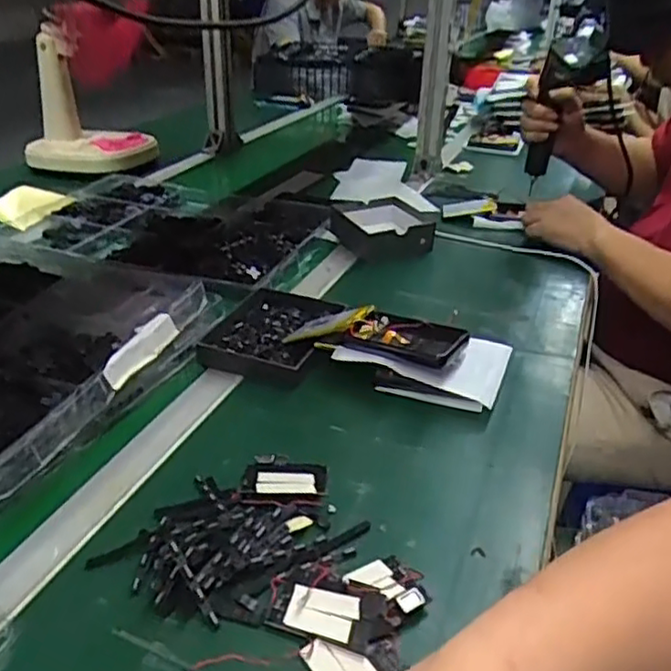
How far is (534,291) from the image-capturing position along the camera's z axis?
0.83 m

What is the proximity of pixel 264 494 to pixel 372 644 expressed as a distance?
5.28 inches

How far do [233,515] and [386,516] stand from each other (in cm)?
11.3

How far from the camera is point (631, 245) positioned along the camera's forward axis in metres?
0.86

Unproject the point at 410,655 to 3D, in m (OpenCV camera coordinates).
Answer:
(0.044, 0.187, 0.391)

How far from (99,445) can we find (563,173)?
897mm

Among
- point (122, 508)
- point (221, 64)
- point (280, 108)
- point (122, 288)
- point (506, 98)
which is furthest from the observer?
point (280, 108)

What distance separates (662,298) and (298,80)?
62.97 inches

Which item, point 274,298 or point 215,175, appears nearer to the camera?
point 274,298

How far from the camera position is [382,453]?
551 mm

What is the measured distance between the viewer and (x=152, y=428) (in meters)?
0.56

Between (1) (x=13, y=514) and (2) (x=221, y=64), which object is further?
(2) (x=221, y=64)

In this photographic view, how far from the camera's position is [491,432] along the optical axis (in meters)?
0.58

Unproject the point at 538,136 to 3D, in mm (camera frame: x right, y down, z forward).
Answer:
(317, -312, 1032)

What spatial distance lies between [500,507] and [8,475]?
1.179ft

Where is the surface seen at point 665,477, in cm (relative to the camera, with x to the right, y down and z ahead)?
(45.6, 19.5, 92.0)

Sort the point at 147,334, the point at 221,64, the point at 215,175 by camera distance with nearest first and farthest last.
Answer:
the point at 147,334
the point at 221,64
the point at 215,175

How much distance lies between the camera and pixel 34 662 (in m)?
0.38

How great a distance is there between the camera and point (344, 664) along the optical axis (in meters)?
0.39

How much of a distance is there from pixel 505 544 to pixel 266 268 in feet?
1.55

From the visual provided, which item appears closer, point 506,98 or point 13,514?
point 13,514

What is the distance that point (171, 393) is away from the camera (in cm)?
64.7

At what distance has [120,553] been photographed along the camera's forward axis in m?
0.45
